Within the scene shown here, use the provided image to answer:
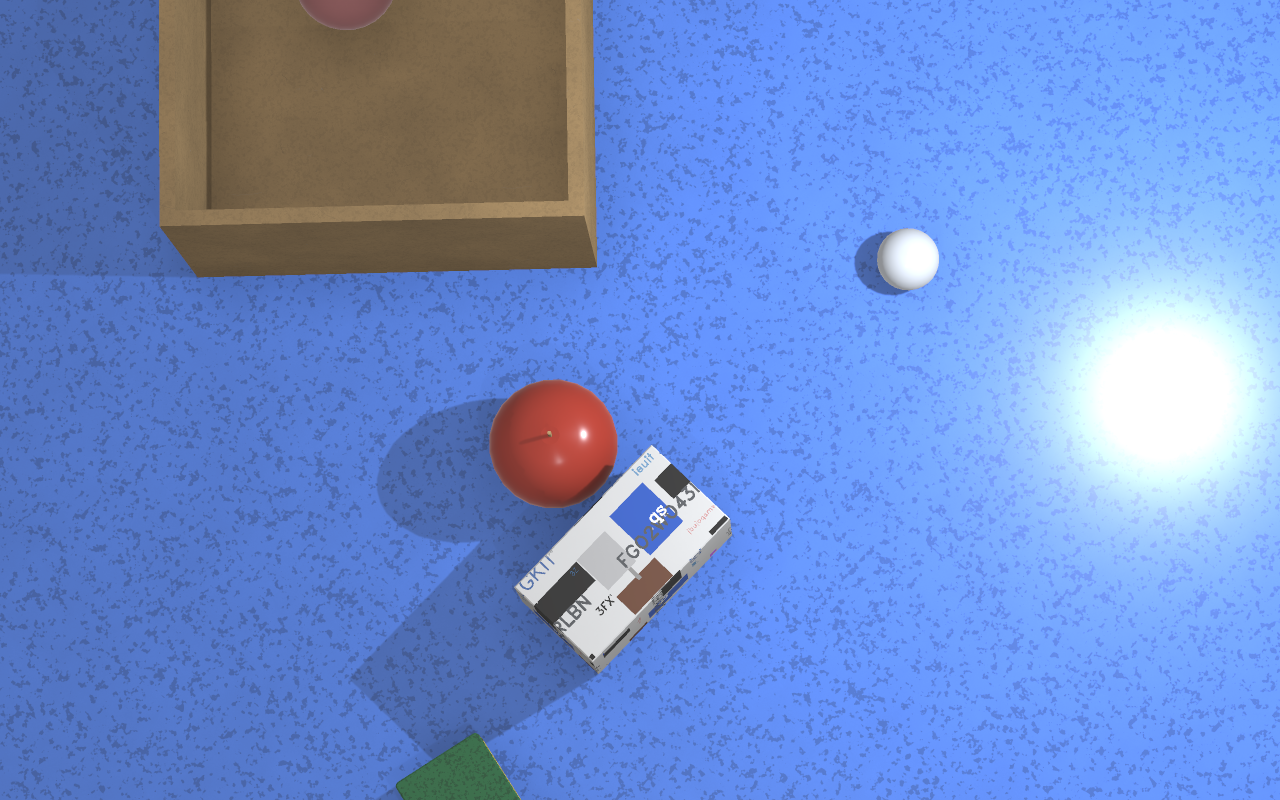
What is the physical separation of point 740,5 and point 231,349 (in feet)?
1.314

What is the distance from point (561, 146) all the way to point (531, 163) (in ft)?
0.074

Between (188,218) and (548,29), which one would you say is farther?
(548,29)

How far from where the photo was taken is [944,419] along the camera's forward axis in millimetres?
2760

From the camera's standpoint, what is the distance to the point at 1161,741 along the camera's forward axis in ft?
8.932

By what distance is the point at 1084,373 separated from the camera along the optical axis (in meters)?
2.761

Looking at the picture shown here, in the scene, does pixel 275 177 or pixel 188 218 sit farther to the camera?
pixel 275 177

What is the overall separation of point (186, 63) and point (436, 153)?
0.191 metres

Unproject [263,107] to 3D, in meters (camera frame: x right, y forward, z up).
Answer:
(-0.246, 2.805, 0.191)

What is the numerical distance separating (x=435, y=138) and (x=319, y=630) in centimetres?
32.9

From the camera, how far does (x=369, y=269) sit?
2.776 metres

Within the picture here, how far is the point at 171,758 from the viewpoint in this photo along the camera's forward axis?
2.744m

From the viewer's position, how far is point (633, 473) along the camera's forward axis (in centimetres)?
267.8

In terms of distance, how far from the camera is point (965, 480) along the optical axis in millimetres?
2753

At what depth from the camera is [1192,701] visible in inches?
107.31

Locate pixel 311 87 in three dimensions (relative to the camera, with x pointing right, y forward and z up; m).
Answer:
(-0.215, 2.806, 0.204)
